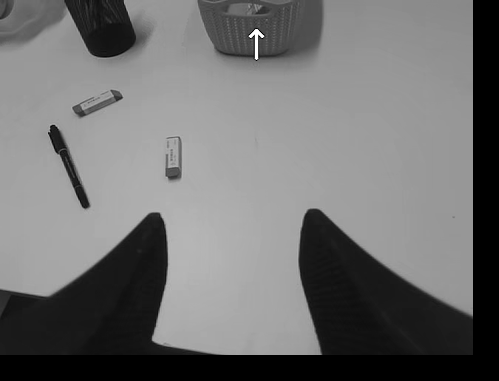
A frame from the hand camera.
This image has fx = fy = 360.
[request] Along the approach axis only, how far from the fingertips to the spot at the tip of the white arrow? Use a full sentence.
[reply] Along the gripper's pointing direction, the spot at the tip of the white arrow lies ahead of the fingertips by 0.406 meters.
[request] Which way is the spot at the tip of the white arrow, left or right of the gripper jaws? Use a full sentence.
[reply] To reach the spot at the tip of the white arrow, the hand has to go right.
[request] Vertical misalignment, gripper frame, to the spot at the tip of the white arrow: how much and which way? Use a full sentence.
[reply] In the gripper's frame, the spot at the tip of the white arrow sits relative to its pointing line, up or down, at 0.034 meters up.
